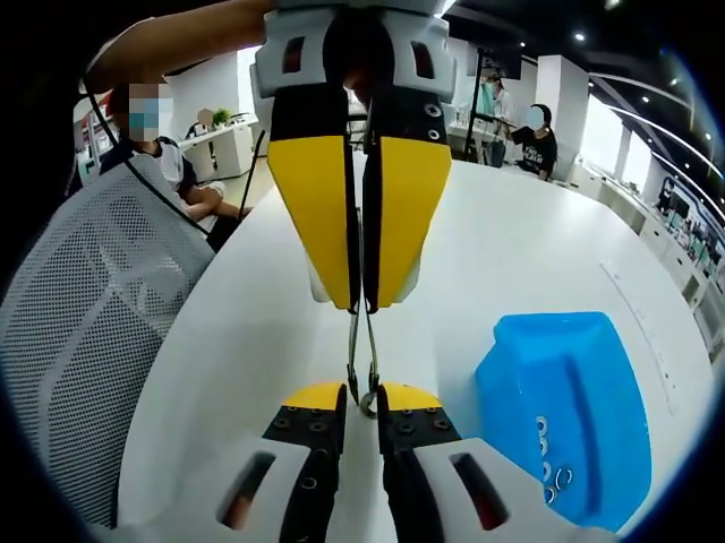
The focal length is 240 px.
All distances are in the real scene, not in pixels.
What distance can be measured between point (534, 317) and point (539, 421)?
0.257 feet

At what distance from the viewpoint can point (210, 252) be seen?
237 mm

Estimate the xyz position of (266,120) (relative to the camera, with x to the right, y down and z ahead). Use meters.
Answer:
(-0.031, -0.051, 0.061)

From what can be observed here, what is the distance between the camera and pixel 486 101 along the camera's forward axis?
1247 millimetres

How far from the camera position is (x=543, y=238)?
29.4cm

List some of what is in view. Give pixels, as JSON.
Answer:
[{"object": "container", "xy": [578, 386]}]

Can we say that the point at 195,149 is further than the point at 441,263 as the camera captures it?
Yes

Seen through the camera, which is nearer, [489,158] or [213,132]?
[489,158]

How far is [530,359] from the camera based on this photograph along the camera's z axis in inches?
5.55

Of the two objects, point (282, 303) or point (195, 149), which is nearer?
point (282, 303)

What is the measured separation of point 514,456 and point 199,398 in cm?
19.7

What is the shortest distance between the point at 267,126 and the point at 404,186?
49mm

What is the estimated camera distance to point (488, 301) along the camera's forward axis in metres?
0.199

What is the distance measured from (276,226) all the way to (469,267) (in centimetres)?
23.5

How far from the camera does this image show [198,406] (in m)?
0.118

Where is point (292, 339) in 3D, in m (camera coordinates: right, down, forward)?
(-0.053, 0.046, 0.167)

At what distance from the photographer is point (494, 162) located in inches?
75.05

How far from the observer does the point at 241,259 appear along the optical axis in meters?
0.237
